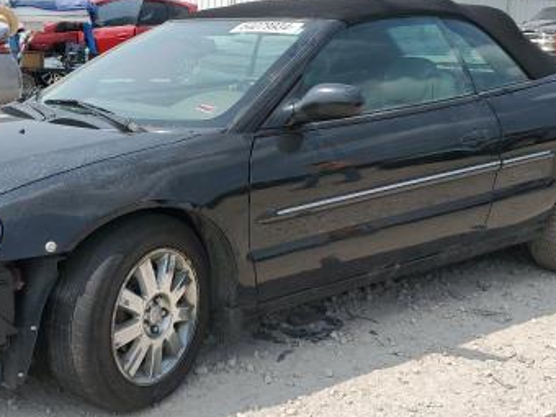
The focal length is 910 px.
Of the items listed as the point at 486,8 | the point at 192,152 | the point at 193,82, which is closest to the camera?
the point at 192,152

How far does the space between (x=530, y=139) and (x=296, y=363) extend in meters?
1.79

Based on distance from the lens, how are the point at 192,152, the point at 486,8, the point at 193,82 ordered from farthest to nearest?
the point at 486,8 → the point at 193,82 → the point at 192,152

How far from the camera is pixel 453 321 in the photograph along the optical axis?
442 centimetres

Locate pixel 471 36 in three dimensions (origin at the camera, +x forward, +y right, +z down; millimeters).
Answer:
(4741, 990, -880)

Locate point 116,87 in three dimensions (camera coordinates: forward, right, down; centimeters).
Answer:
(418, -75, -56)

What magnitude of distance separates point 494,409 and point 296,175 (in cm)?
118

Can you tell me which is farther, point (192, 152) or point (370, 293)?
point (370, 293)

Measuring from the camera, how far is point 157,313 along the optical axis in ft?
10.8

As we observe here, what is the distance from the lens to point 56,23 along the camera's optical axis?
12.4 meters

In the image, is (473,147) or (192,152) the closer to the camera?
(192,152)

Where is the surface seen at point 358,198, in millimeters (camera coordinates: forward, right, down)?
(3902, 343, -42)

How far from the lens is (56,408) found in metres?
3.31

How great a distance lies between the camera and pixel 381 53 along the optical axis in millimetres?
4249

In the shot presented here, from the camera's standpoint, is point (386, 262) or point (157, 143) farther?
point (386, 262)

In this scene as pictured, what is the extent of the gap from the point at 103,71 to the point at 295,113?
4.01ft

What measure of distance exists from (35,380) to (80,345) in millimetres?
566

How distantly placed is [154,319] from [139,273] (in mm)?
191

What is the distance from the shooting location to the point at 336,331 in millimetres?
4204

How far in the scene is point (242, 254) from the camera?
352 centimetres

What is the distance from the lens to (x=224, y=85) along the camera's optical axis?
389 centimetres

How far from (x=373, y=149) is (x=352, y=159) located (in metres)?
0.15

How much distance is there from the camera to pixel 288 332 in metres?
4.14
